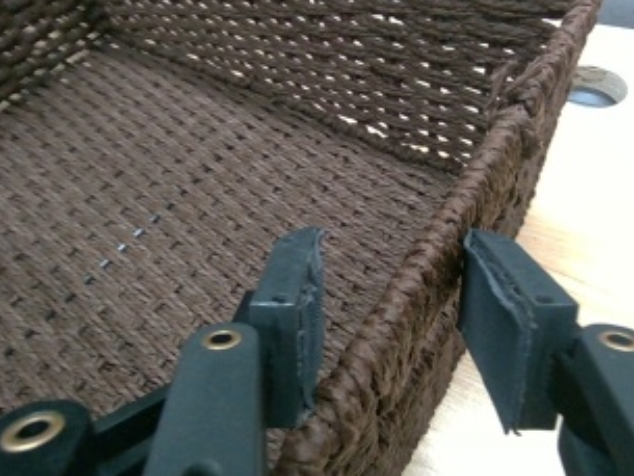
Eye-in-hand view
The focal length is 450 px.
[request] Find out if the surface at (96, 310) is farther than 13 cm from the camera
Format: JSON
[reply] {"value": true}
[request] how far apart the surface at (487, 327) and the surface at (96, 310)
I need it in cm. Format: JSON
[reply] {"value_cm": 19.6}
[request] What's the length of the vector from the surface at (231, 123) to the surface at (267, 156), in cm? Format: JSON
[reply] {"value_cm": 4.2}
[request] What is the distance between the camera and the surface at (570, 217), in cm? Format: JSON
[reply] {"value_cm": 23.5}
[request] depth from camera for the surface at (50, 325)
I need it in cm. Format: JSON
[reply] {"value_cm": 21.9}
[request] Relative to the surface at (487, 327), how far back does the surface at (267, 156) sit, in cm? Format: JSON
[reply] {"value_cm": 19.3}
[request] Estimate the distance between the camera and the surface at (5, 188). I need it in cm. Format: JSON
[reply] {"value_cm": 28.4}
